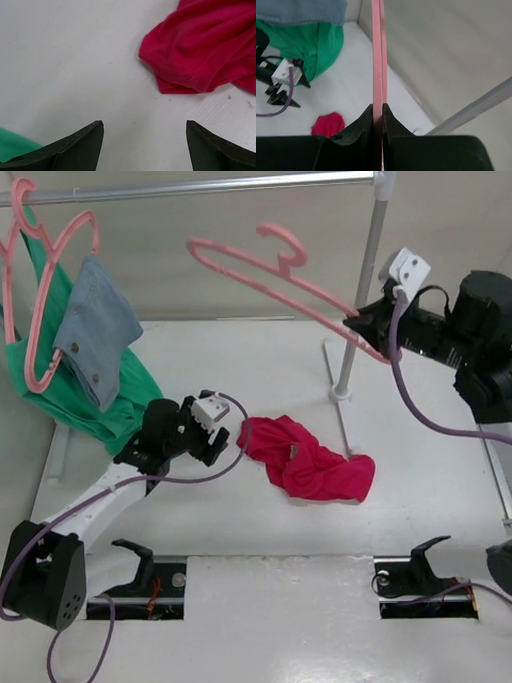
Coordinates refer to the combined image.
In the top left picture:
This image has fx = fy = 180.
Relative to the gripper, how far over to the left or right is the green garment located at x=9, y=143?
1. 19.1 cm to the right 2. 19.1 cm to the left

2

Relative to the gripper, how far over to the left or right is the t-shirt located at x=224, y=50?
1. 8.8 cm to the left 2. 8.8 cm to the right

2

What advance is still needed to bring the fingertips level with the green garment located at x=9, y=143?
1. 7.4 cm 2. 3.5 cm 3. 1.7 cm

2

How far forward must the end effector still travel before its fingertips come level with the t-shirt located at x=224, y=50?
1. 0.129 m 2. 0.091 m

2

